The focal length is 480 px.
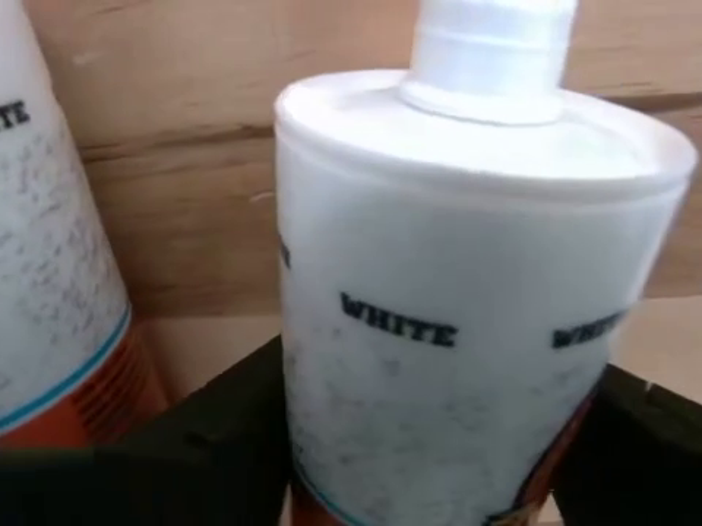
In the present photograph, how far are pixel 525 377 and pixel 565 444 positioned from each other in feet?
0.067

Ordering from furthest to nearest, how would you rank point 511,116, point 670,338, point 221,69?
point 670,338 > point 221,69 > point 511,116

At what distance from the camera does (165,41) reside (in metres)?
0.077

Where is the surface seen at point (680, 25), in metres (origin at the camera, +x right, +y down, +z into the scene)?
(0.054, -0.039, 0.074)

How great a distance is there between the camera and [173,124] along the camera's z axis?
0.085 meters

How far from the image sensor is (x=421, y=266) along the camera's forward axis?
5.5 centimetres

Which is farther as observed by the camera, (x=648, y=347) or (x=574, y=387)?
(x=648, y=347)

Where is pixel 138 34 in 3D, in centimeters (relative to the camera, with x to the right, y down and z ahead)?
(-3.4, -3.6, 7.6)

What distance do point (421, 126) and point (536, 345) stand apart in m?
0.031

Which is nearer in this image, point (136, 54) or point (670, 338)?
point (136, 54)

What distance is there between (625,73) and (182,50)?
7.4 centimetres

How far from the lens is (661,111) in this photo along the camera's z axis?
0.267 ft

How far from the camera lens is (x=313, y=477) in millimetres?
78

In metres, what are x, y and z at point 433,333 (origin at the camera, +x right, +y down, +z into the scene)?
(0.010, 0.009, 0.058)

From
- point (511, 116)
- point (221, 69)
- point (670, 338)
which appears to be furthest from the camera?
point (670, 338)

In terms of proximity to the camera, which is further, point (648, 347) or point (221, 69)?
point (648, 347)

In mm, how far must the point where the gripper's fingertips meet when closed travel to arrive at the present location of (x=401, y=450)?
44

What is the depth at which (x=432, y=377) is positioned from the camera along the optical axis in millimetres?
60

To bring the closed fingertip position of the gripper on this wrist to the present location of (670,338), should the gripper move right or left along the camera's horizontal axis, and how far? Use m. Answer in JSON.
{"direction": "right", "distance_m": 0.060}

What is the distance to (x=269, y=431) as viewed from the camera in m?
0.076

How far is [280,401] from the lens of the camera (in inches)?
3.14

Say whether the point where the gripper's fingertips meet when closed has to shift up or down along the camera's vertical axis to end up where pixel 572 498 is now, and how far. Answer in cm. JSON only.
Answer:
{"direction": "down", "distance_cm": 2.1}

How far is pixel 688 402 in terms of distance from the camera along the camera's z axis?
66 millimetres

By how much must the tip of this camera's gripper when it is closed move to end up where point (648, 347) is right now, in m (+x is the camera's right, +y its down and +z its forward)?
(0.055, 0.001, 0.000)

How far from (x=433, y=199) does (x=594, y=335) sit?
3.0 centimetres

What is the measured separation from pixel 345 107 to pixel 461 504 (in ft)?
0.193
